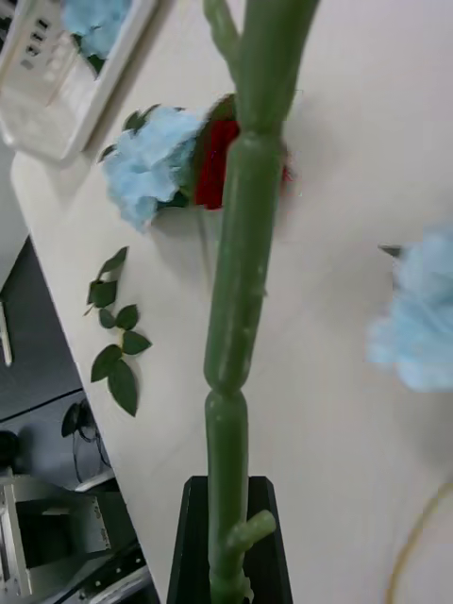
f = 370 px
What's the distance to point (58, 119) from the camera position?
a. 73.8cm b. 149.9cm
a. 73.8cm

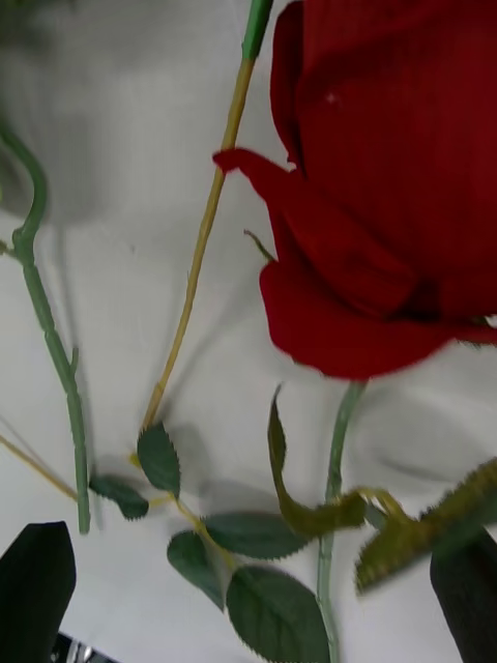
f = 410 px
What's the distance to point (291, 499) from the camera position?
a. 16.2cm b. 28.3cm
a. 16.2cm

